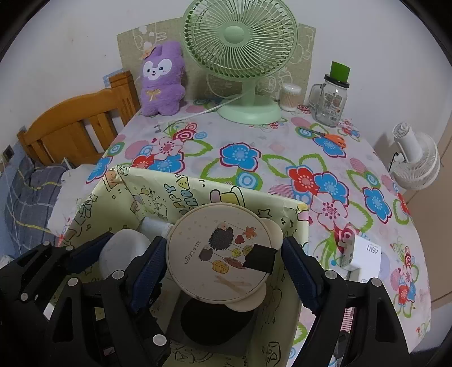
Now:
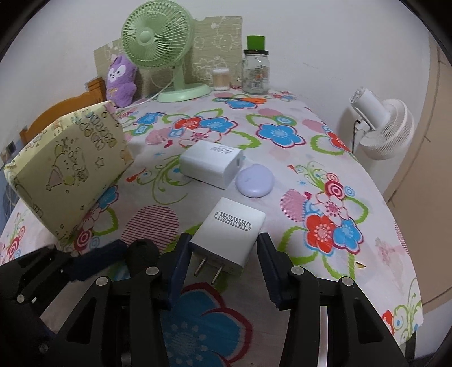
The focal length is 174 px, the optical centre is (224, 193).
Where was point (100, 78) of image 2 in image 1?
[127, 71]
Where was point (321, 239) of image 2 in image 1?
[403, 297]
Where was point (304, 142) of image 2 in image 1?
[391, 212]
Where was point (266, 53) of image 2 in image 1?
[347, 86]
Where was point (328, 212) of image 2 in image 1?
[406, 280]
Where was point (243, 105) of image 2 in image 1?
[333, 150]
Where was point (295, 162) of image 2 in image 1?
[392, 240]
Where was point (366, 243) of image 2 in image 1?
[416, 294]
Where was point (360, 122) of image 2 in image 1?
[398, 154]
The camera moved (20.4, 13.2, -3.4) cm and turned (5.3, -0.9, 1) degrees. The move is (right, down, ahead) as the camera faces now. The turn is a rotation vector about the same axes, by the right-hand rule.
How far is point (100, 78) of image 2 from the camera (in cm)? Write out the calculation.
In image 1: (127, 71)
Lens distortion: too large to triangulate
Estimated depth ~ 44.7 cm
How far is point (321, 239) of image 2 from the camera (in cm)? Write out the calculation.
In image 1: (403, 297)
Lens distortion: too large to triangulate
Estimated depth ~ 13.1 cm
